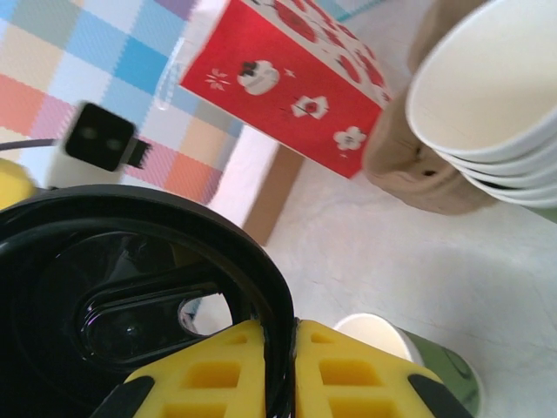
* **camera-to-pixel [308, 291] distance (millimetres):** 483
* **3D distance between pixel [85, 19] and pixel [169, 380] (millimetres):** 779
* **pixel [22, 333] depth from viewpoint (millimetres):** 98
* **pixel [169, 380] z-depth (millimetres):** 62
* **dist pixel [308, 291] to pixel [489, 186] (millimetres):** 327
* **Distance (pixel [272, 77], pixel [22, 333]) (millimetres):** 324
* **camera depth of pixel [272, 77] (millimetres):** 360
